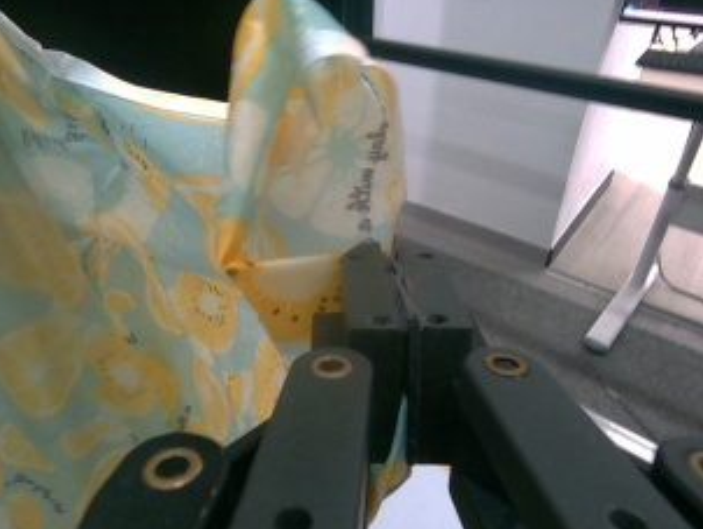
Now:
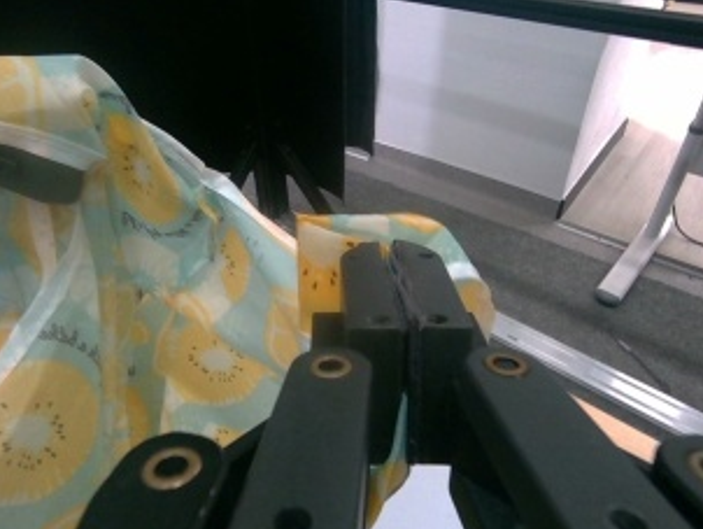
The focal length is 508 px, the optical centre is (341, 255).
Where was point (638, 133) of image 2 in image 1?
[624, 185]
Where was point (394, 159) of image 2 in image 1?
hidden
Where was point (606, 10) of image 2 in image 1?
[583, 80]
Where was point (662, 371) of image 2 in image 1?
[649, 420]
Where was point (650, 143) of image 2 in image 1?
[635, 194]
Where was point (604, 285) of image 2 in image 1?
[592, 333]
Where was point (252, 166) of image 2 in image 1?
hidden
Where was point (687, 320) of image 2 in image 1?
[674, 369]
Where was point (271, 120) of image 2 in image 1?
hidden
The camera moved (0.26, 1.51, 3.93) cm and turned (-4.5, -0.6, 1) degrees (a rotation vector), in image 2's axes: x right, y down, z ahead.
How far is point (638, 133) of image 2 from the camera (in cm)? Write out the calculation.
Match in image 1: (624, 185)
Lens distortion: small
Corrected for the turn = (624, 185) rotated by (4.5, 0.6, -1) degrees = (634, 138)
Disparity in y = 138 − 133 = 5 px, too small to triangulate
Estimated depth ≈ 216.1 cm
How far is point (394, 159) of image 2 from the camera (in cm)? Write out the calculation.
Match in image 1: hidden, so can't triangulate
Estimated depth ≈ 201.7 cm
